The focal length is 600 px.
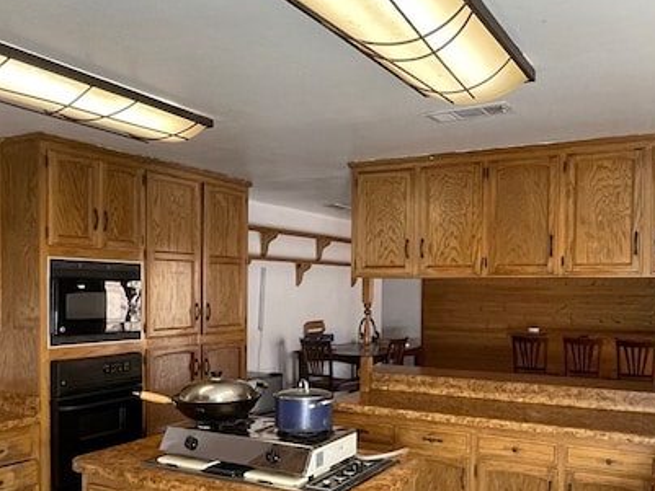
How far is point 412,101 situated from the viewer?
263 cm

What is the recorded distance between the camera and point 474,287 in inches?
290

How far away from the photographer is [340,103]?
269 cm

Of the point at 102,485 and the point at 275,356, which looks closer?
the point at 102,485

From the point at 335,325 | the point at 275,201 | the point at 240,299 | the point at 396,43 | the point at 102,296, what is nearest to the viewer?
the point at 396,43

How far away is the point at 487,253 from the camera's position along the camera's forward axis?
3367 mm

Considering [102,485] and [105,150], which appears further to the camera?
[105,150]

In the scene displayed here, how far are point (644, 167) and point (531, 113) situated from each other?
76 centimetres

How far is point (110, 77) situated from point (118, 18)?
57 cm

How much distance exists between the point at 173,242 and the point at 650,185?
2.85 meters

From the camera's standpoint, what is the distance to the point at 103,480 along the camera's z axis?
88.8 inches

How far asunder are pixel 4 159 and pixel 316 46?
7.44ft

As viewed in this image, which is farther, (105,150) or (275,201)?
(275,201)

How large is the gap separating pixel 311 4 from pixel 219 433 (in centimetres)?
145

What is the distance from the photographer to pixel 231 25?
6.36 feet

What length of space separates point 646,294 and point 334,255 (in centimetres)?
364

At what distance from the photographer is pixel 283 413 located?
2.10 metres

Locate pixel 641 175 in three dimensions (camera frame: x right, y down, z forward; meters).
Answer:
(1.61, -0.36, 2.97)

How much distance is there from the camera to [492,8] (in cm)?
173

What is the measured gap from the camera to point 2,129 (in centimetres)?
335

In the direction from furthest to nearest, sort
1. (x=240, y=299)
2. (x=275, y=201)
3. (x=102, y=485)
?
(x=275, y=201) > (x=240, y=299) > (x=102, y=485)

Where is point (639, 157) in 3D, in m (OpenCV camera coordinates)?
(1.60, -0.45, 2.98)

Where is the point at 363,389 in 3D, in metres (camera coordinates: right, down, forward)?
(0.24, 0.93, 3.83)
